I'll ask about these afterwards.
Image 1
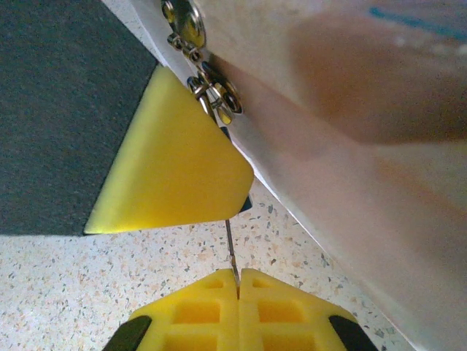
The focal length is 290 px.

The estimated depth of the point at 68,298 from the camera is 19.7 cm.
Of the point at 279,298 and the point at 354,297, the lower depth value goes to the point at 279,298.
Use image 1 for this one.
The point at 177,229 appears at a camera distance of 18.5 cm.
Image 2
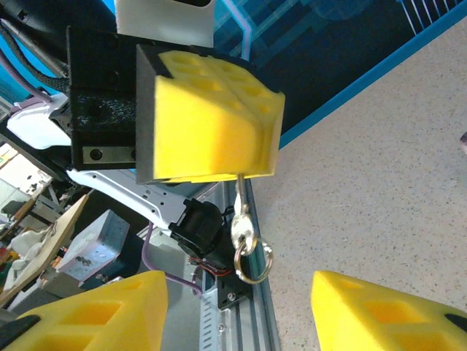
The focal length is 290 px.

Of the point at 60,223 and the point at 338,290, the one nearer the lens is the point at 338,290.
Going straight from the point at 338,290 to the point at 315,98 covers 71.4 cm.
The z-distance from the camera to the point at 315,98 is 72.6 cm.
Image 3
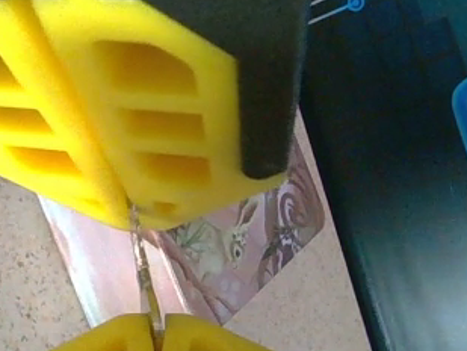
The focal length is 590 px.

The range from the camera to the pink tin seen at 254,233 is 38.0 cm.
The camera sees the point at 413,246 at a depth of 64.3 cm.
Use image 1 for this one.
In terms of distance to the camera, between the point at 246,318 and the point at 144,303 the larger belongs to the point at 144,303.
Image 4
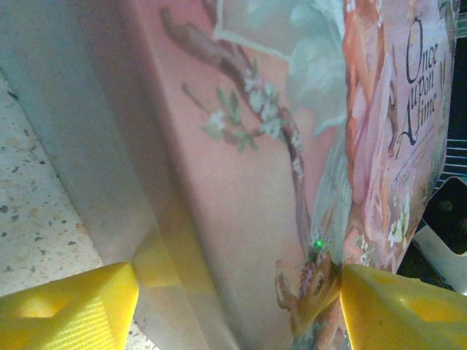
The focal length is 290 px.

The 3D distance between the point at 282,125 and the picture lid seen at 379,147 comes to 6.2 cm.
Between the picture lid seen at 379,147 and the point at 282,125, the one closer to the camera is the point at 282,125.
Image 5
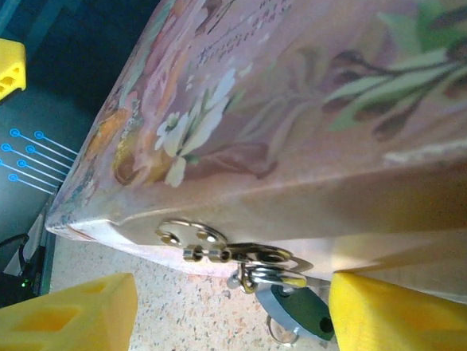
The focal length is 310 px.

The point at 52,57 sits 60.6 cm from the camera.
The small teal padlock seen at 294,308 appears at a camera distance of 10.2 cm.
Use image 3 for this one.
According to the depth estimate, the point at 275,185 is 8.0 cm from the camera.
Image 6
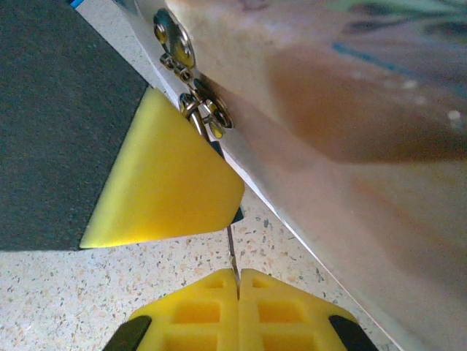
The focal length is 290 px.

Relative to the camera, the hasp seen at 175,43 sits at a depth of 8.4 cm.
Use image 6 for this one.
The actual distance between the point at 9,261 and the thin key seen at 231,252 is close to 21.5 cm.
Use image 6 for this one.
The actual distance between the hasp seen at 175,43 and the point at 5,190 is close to 5.8 cm.
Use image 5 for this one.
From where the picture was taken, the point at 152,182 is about 8.3 cm away.
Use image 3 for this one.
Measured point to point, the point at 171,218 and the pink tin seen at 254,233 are 28.6 cm apart.
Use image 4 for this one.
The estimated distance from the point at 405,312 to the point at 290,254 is 2.7 cm.
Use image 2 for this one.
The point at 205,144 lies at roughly 8.7 cm from the camera.
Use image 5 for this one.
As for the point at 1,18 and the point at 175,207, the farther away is the point at 1,18.
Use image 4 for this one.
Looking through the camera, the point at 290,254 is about 6.9 cm away.
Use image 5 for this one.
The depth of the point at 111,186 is 10.6 cm.
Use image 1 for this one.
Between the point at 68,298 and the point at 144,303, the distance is 6.7 cm.
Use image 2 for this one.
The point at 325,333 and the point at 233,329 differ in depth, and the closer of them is the point at 325,333.
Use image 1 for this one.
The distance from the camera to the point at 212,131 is 6.5 cm.
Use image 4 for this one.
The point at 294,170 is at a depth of 6.6 cm.
